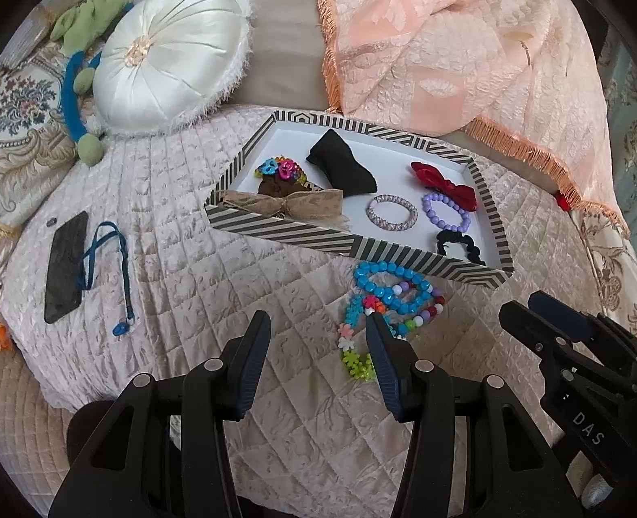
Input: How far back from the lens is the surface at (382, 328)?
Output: Approx. 4.0 in
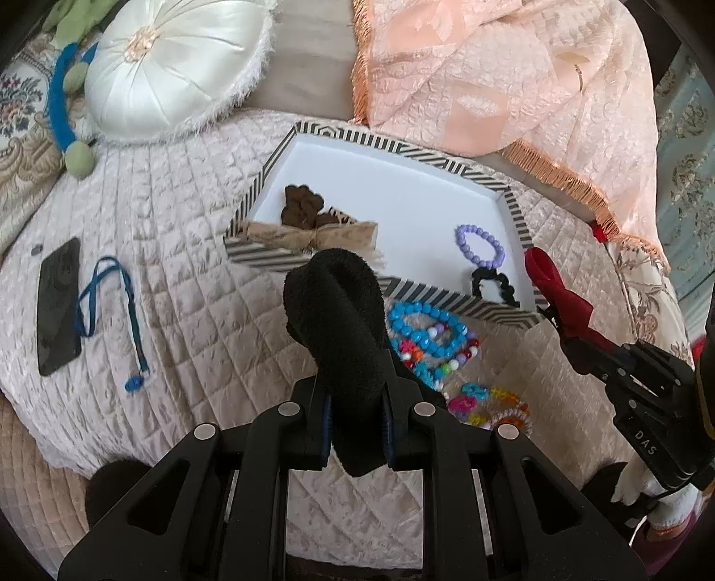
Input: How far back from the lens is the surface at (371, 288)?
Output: Approx. 4.3 in
